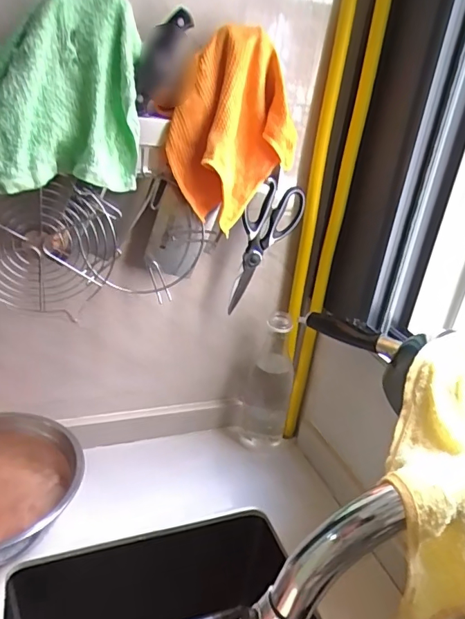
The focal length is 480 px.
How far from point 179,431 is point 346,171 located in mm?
506

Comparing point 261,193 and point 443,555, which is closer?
point 443,555

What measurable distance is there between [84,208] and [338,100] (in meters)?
0.370

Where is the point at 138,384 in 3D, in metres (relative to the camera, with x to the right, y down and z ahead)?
(-0.155, 0.124, 0.791)

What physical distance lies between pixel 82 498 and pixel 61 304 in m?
0.273

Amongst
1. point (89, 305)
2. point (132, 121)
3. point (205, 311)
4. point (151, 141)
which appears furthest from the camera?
point (205, 311)

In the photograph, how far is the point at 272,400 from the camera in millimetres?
814

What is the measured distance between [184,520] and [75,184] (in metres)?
0.475

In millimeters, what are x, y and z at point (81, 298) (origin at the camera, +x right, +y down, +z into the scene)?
(-193, -15, 612)

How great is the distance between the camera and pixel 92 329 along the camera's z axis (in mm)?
665

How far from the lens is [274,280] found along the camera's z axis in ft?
2.632

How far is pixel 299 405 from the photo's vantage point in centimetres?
87.1

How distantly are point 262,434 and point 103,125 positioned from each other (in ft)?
1.862

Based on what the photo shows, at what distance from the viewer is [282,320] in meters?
0.744

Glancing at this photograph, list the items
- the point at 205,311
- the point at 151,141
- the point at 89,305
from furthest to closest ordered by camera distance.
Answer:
1. the point at 205,311
2. the point at 89,305
3. the point at 151,141

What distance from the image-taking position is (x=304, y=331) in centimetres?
77.2

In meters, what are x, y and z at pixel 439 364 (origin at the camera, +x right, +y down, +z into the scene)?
(0.196, 0.052, 0.455)

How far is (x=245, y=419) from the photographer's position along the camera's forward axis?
866mm

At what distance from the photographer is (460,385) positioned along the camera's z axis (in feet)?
1.405

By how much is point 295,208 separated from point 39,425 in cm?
48.3

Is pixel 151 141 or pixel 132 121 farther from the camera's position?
pixel 151 141

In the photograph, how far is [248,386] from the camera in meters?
0.819
